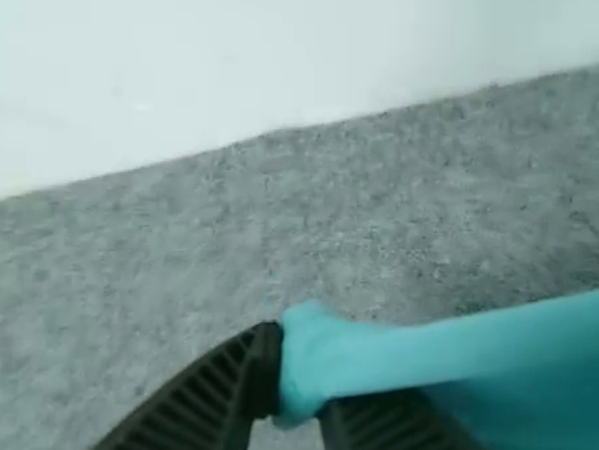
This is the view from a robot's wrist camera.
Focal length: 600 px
**Camera-to-point at column 5, row 11 range? Give it in centimetres. A rough figure will do. Say it as you would aloud.**
Twenty-nine centimetres.

**Is the point at column 143, row 203 nearer the camera than the point at column 197, row 414 is?**
Nope.

**What is the Euclidean distance between the point at column 143, row 203 and the point at column 204, row 172? Give it in centimetres. A rough figure will do. Say it as you would aloud.**
Four centimetres.

**Camera distance of the point at column 68, row 5? Give it in centimetres. A rough figure will do. Say it as you would aloud.**
Twenty-nine centimetres.

**Could you work out the distance between the point at column 68, row 5 and the point at column 187, row 168? Give it in centimetres. A rough figure will do. Say it as you would aloud.**
Ten centimetres.

**Work out how far the point at column 221, row 414 is from the camera's viewpoint. Give it in centimetres. A rough figure will do. Say it as you would aloud.**
Eleven centimetres.

**Need depth of the point at column 204, row 172 from the camera. Give it in centimetres. A rough figure will do. Say it as you would aloud.**
Thirty-three centimetres.

**How far away from the viewer does the point at column 187, row 168 sit? Give it in centimetres. A rough figure will do. Say it as you would aloud.**
Thirty-four centimetres.

